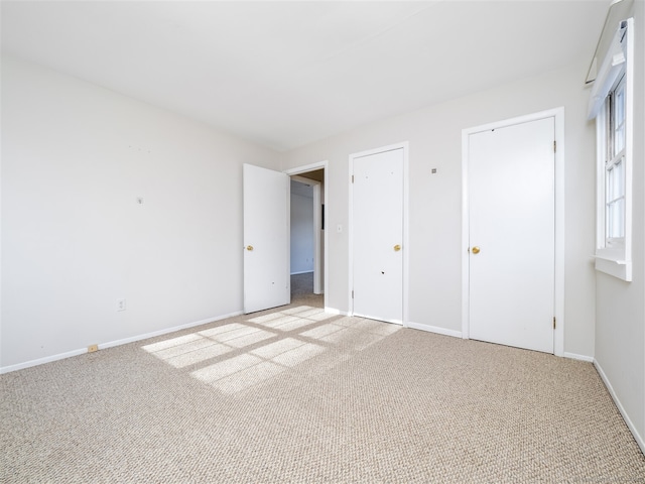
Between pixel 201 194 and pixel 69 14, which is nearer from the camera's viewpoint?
pixel 69 14

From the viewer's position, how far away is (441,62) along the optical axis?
7.68 feet

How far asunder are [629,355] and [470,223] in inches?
61.5

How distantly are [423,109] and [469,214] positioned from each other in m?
1.26

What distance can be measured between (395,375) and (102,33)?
3217 millimetres

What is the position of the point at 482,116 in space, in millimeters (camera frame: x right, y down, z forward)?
(1554, -1221, 2795)

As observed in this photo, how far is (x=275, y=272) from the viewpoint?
4.33 m

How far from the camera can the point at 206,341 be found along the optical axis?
2869 mm

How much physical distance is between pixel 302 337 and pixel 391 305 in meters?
1.15

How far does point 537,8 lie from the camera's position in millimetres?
1814

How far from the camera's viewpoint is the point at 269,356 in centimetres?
248

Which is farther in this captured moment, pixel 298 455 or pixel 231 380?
pixel 231 380

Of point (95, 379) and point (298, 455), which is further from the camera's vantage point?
point (95, 379)

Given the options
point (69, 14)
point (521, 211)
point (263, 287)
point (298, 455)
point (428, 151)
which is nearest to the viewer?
point (298, 455)

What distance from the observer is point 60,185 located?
8.07ft

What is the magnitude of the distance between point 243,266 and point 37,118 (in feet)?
8.03

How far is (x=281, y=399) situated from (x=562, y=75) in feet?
11.0

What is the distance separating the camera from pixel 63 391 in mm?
1926

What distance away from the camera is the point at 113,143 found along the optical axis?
9.10ft

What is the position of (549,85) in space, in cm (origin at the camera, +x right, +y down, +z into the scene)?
(195, -135, 247)

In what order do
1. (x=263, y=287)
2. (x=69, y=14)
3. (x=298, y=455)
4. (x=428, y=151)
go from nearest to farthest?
(x=298, y=455), (x=69, y=14), (x=428, y=151), (x=263, y=287)

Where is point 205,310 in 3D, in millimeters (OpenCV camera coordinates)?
(-1446, 838, 3537)

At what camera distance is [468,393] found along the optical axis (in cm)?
186
